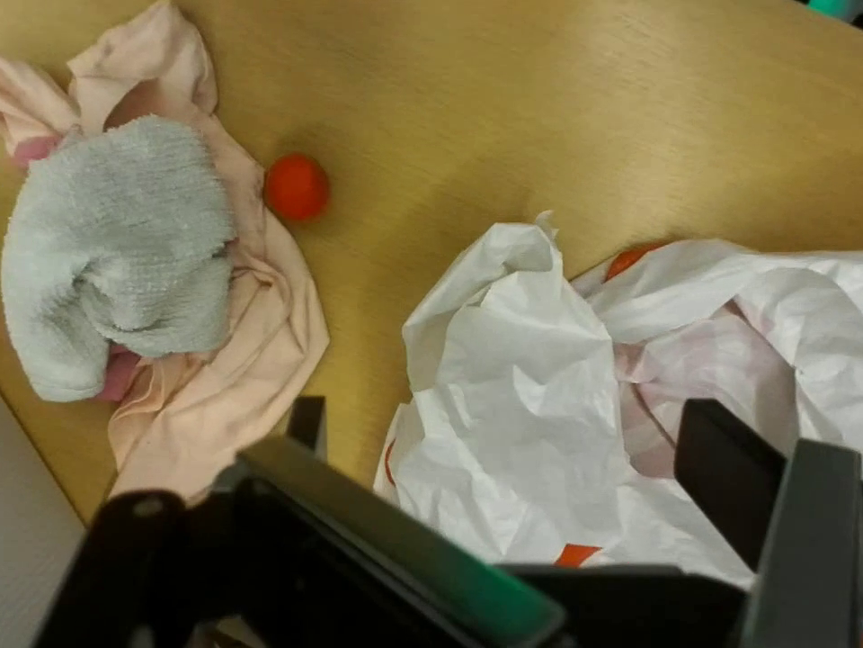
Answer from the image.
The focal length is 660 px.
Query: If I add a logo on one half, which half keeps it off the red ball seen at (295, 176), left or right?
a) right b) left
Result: a
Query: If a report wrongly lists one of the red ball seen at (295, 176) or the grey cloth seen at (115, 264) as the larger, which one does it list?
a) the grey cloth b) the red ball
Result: b
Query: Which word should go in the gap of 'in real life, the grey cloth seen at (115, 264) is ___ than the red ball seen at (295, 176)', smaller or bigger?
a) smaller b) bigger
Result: b
